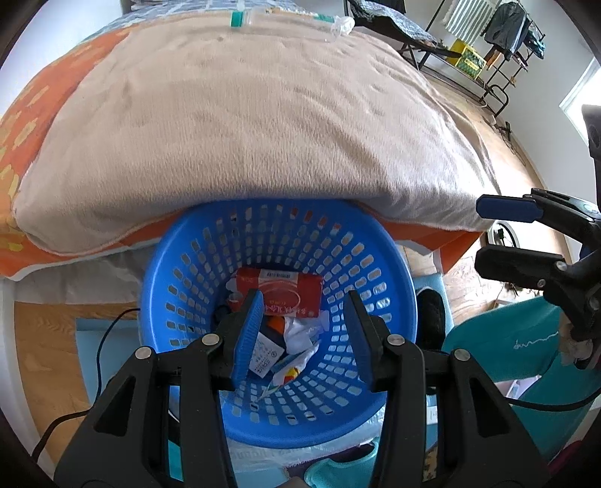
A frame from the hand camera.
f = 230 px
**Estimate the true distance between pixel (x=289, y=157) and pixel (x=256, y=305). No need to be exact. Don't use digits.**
Eleven centimetres

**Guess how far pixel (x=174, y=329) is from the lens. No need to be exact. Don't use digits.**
Nineteen centimetres

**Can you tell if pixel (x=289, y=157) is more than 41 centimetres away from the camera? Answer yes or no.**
No

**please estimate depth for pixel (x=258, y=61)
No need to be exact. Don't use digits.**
Twenty-two centimetres

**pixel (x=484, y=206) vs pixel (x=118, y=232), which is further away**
Pixel (x=118, y=232)

